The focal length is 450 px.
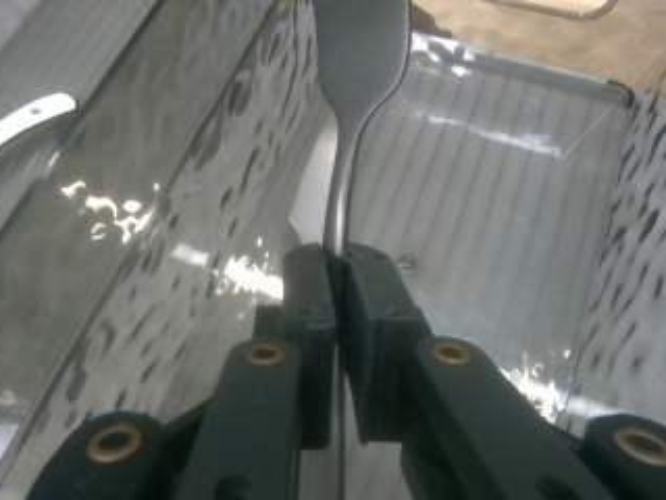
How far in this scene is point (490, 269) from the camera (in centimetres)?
20.2

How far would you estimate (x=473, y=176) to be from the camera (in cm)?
21.8

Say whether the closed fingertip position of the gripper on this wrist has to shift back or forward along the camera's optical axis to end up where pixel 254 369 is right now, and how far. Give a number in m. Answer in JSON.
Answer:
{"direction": "back", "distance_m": 0.050}

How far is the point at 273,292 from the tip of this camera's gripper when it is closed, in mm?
90

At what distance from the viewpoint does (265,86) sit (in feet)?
0.576

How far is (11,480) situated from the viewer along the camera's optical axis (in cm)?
10.7

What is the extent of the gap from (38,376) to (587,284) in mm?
226

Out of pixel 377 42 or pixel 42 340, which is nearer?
pixel 377 42

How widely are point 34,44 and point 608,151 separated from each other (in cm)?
31.7

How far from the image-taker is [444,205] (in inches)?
8.40

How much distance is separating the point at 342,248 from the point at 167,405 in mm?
131

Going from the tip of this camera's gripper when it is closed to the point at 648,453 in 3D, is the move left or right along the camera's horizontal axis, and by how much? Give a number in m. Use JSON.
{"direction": "right", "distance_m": 0.038}

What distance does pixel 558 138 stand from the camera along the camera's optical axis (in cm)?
22.5

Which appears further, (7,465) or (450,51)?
(450,51)

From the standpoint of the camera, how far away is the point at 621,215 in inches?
7.75

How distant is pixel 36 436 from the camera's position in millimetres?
112

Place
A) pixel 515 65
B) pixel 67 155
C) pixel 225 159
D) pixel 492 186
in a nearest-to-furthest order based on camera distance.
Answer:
pixel 67 155, pixel 225 159, pixel 492 186, pixel 515 65

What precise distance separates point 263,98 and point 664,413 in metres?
0.163

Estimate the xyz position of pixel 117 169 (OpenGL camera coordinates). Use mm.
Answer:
(-84, 31, -169)

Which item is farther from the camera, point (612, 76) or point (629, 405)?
point (612, 76)

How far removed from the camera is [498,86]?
0.236 metres

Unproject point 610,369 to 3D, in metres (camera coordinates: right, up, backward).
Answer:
(0.093, -0.040, -0.161)

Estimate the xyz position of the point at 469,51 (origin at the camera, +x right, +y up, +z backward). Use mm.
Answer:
(71, 104, -243)

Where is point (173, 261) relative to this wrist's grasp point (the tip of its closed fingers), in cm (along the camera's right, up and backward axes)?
(-5.3, 0.3, -3.8)

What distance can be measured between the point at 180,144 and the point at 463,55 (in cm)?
15.3

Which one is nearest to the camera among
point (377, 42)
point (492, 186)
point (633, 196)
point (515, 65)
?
point (377, 42)

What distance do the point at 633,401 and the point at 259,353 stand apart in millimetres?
129
